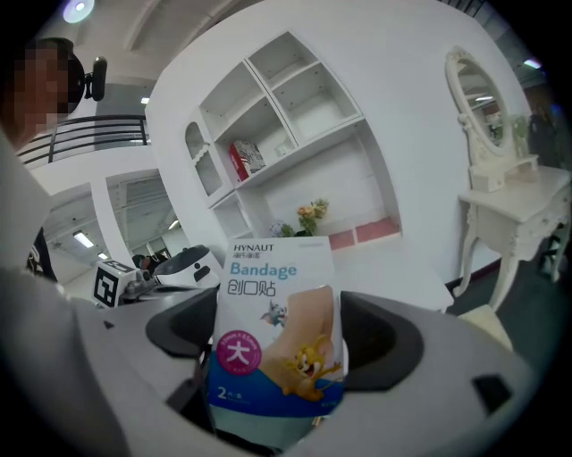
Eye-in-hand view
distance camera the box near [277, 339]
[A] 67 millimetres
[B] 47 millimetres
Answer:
A
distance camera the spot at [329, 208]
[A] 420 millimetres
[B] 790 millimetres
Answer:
B
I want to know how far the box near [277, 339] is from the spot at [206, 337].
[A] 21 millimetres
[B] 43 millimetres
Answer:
B
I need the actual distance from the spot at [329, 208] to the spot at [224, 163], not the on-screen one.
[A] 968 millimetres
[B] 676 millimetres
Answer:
B
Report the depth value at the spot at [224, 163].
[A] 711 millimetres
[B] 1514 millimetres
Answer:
A
